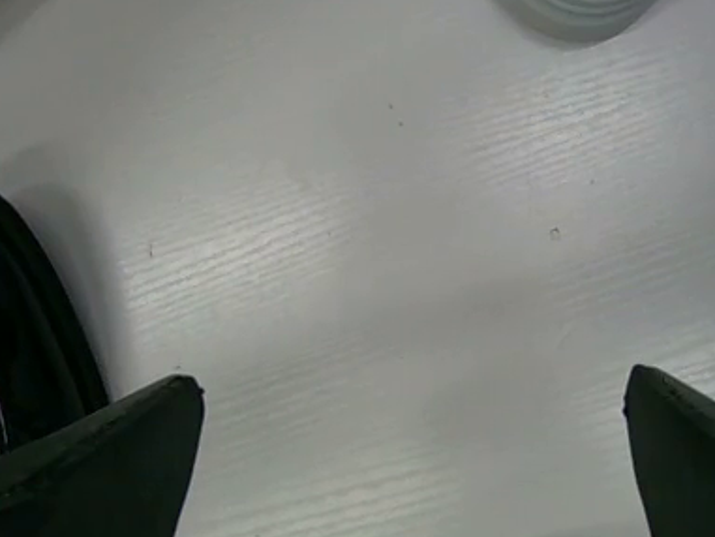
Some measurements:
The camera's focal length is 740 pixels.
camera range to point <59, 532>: 99 millimetres
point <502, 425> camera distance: 300 millimetres
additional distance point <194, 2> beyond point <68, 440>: 199 millimetres
